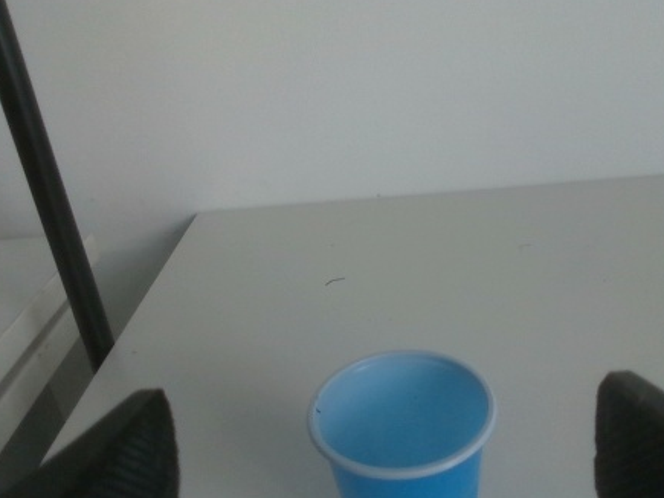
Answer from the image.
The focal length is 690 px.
distance to the spot at pixel (338,246) minus distance to the black pole at (34,171) (centimetres) = 12.8
farther from lens, the spot at pixel (473,122) or the cup at (402,440) = spot at pixel (473,122)
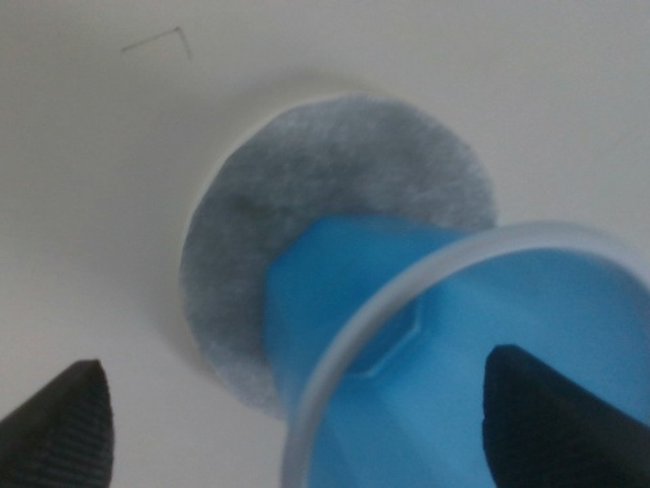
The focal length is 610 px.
farther from lens, the spot at pixel (290,260) or the spot at pixel (52,99) = spot at pixel (290,260)
